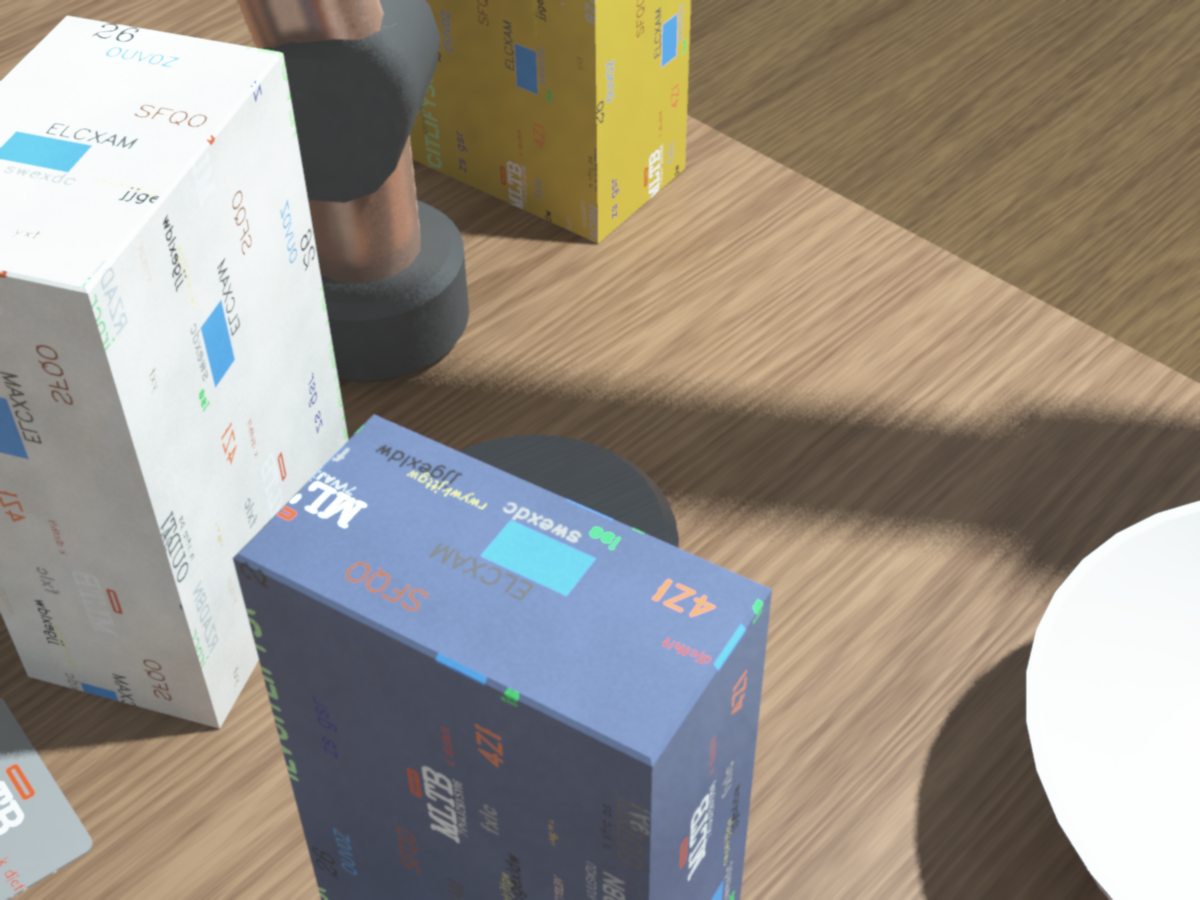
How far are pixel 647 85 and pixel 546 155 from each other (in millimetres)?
44

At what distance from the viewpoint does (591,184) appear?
59.5cm

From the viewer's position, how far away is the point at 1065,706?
0.429m

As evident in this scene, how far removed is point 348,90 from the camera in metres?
0.479

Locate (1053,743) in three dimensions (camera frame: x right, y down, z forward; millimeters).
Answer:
(114, 74, 415)

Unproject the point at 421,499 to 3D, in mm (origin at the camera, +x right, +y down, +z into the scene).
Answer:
(-31, 8, 282)

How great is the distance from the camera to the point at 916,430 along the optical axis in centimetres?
54.3

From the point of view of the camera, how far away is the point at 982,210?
1811mm

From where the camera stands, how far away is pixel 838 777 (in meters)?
0.450

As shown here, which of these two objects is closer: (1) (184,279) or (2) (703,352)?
(1) (184,279)

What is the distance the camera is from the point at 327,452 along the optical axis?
0.496 metres

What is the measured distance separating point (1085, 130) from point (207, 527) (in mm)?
1676

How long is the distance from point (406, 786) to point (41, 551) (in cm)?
17.4

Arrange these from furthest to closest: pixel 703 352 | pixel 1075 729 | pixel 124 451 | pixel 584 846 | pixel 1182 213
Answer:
1. pixel 1182 213
2. pixel 703 352
3. pixel 1075 729
4. pixel 124 451
5. pixel 584 846

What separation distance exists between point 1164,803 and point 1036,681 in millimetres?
59

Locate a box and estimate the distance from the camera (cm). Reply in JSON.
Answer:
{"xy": [151, 357], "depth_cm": 38.0}

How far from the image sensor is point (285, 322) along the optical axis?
44.7 cm

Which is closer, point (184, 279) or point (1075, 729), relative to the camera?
point (184, 279)
